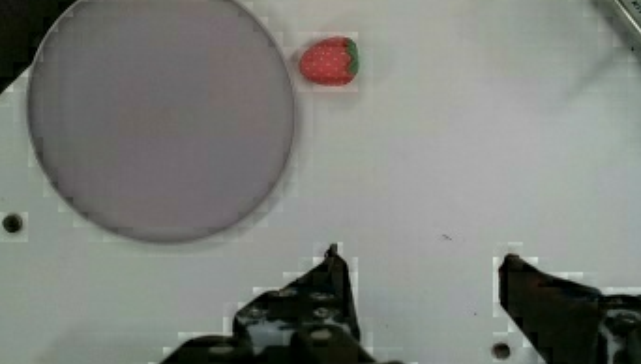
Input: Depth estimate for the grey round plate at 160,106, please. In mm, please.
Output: It's 508 mm away.
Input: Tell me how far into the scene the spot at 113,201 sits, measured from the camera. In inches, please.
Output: Roughly 20.1 in.
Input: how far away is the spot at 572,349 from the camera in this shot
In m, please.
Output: Its depth is about 0.141 m.
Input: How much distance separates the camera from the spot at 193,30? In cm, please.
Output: Around 50.9 cm.
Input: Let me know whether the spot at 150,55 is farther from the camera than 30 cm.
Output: yes
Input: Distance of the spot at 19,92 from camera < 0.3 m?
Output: no
